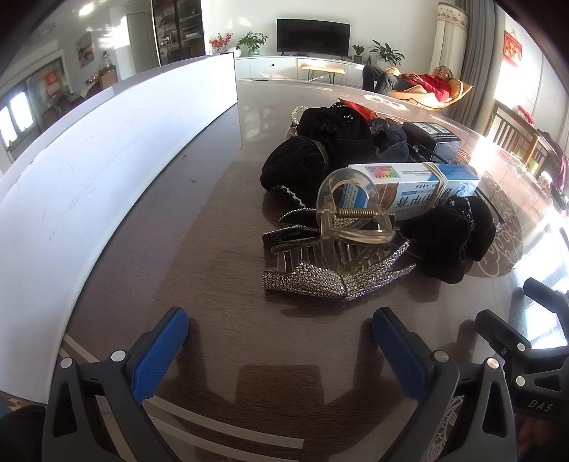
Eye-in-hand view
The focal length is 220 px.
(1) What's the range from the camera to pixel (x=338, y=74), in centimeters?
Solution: 194 centimeters
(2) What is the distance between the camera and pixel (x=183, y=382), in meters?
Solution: 0.09 meters
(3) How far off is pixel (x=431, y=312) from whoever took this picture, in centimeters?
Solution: 11 centimeters
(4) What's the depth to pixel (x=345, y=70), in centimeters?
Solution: 188 centimeters
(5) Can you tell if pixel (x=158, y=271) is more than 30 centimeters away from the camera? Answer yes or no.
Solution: No
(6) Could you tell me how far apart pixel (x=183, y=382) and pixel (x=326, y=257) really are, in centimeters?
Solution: 10 centimeters
